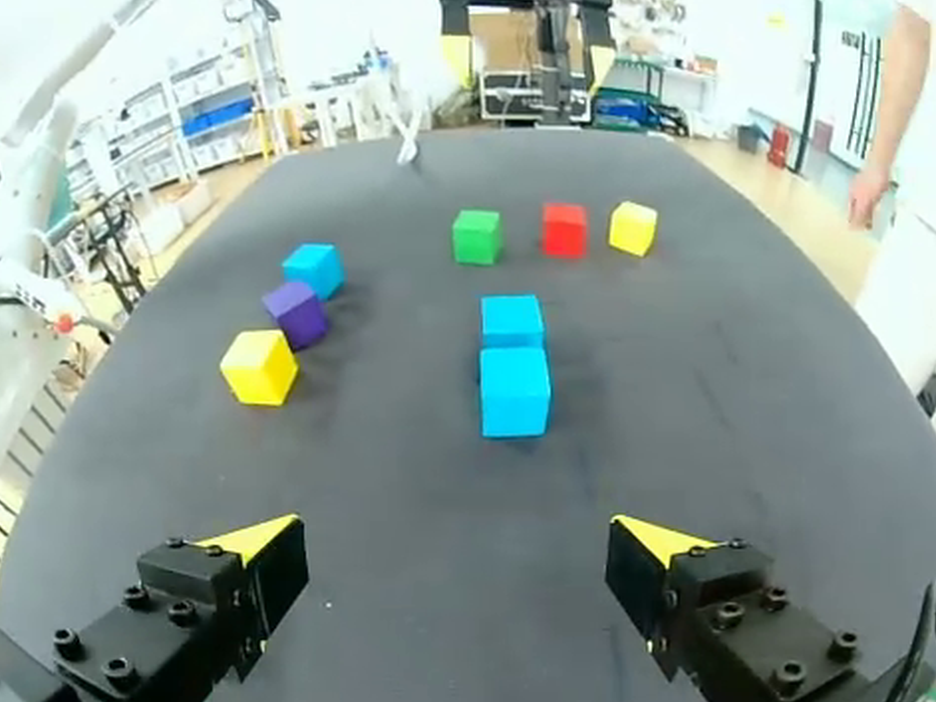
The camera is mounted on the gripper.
Query: The green cube at (479, 229) is not as close as the yellow cube at (257, 364) to which side edge of the photo, left or right?
(a) right (b) left
Result: (b)
Query: Between the red cube at (563, 219) and the yellow cube at (257, 364), which has the smaller pixel column number, counting from the image's left edge: the red cube at (563, 219) or the yellow cube at (257, 364)?
(a) the yellow cube (b) the red cube
Result: (a)
Query: Calling sorted(objects, key=lambda o: o.y) on pixel coordinates with y pointing down, which is first, the blue cube at (513, 370) or the green cube at (479, 229)?
(a) the blue cube (b) the green cube
Result: (b)
Query: Taking the top-left corner as the origin, which would have the maximum y pixel coordinate, the red cube at (563, 219) or the blue cube at (513, 370)?
(a) the blue cube (b) the red cube
Result: (a)
Query: Would the blue cube at (513, 370) take up less of the picture if it were relocated to the green cube at (479, 229)'s position?
(a) yes (b) no
Result: (a)
